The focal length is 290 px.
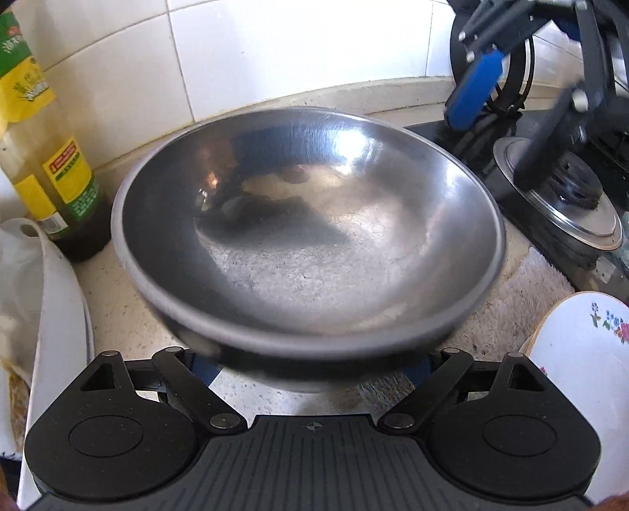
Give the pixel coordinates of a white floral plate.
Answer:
[582, 374]

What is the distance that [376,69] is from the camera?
0.978 ft

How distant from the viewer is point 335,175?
0.130 m

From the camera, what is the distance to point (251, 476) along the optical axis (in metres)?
0.042

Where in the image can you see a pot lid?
(562, 197)

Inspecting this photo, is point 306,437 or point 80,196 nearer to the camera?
point 306,437

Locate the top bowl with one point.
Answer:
(311, 236)

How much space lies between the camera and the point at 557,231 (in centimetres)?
19.3

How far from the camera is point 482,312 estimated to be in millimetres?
159

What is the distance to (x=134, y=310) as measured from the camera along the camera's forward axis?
0.553 feet

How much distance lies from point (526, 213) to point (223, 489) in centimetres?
27.9

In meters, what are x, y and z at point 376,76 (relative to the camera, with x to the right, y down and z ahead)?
(0.079, -0.236, 0.306)

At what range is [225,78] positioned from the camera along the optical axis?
0.231 metres

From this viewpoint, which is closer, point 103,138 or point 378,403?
point 378,403

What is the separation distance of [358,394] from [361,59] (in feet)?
1.112

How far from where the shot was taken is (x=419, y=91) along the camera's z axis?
0.334 meters

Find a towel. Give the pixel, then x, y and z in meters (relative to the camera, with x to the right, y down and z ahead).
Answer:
(523, 299), at (0.143, 0.023, 0.162)

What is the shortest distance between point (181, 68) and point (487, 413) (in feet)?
0.997

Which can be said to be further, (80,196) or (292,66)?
(292,66)

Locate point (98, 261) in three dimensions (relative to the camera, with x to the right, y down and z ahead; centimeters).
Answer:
(-17.9, -0.3, 19.8)

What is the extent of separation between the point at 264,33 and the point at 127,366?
288mm
